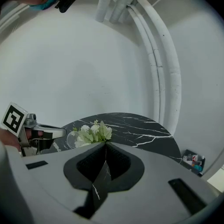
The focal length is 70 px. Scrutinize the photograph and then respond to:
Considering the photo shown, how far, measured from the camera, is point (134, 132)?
0.323 metres

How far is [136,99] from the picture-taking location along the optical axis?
0.811 meters

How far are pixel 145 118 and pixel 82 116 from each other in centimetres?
59.5

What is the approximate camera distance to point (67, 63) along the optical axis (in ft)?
1.620

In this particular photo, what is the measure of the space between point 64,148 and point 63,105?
0.487 metres

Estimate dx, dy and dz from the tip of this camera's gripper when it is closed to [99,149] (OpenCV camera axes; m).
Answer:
(-0.001, -0.002, -0.027)

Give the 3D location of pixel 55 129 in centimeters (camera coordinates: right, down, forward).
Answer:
(-16.5, 5.1, 15.4)

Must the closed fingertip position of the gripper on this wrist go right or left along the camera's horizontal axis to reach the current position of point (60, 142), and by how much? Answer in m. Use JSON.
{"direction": "left", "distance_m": 0.277}

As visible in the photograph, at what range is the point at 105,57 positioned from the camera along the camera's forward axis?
59.1cm

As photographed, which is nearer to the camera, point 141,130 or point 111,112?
point 141,130

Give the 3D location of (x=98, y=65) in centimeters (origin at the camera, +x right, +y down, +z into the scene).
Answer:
(-13.7, -48.2, 59.5)

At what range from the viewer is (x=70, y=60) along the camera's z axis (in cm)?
49.3

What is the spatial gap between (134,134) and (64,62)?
87.3 cm

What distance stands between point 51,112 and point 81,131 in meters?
0.601

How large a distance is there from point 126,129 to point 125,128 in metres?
0.012

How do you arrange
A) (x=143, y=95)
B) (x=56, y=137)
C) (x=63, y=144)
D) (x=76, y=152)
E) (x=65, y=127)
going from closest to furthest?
(x=76, y=152)
(x=56, y=137)
(x=63, y=144)
(x=65, y=127)
(x=143, y=95)

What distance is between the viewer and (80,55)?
0.512 metres

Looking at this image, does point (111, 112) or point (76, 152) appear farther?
point (111, 112)

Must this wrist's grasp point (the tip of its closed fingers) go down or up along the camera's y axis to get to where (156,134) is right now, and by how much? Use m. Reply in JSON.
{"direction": "down", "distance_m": 0.053}

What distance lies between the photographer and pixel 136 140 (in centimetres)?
26.5

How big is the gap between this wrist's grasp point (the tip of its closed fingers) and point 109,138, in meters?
0.209

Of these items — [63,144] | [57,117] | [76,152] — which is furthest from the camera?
[57,117]

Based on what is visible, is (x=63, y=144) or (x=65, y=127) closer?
(x=63, y=144)

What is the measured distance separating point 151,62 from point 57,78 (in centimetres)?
90.5

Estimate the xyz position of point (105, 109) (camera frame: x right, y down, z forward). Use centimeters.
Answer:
(-7.4, -3.1, 72.0)

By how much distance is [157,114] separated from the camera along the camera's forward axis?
0.581 m

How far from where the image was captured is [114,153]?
7.9 centimetres
